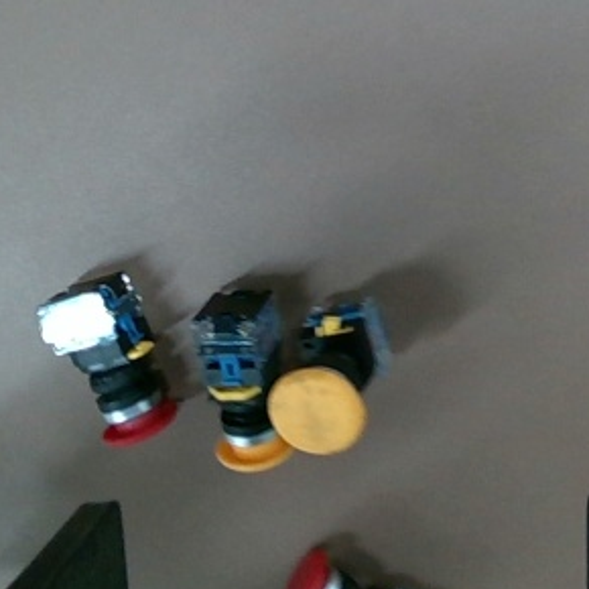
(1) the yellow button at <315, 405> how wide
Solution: The yellow button at <315, 405>: about 1.6 in.
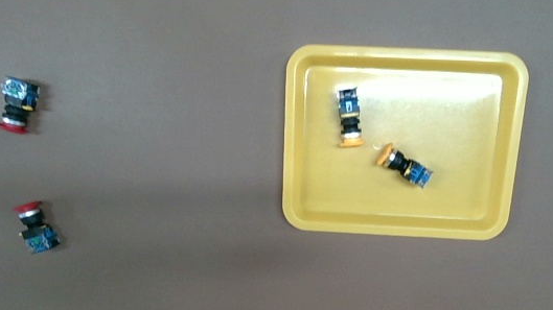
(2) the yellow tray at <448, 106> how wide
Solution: The yellow tray at <448, 106>: about 13.1 in.
